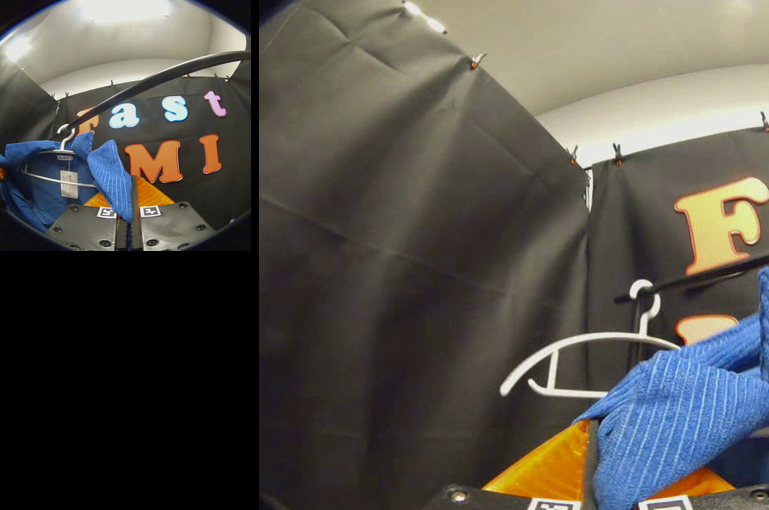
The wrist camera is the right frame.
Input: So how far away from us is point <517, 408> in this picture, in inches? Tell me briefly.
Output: The estimated depth of point <517, 408> from the camera is 24.4 in.
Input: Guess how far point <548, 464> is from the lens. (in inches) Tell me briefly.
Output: Point <548, 464> is at a depth of 3.6 in.
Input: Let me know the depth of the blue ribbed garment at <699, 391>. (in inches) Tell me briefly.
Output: The camera is separated from the blue ribbed garment at <699, 391> by 3.8 in.
